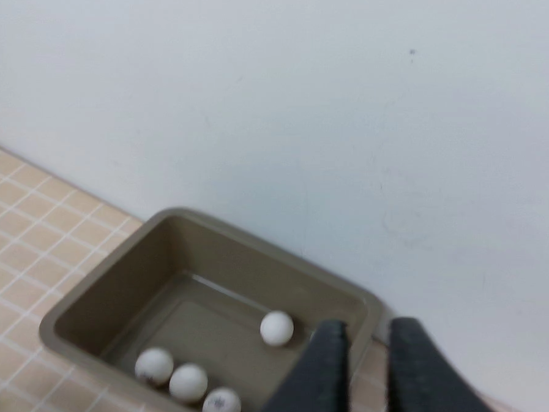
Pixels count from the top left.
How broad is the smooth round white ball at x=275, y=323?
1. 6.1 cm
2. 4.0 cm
2.
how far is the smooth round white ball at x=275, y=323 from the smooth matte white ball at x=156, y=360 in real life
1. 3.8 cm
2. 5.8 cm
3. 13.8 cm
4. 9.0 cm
3.
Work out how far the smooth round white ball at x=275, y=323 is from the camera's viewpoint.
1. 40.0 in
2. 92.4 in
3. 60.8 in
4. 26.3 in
4.
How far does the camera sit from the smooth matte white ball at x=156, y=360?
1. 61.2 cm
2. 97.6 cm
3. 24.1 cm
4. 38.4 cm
1.
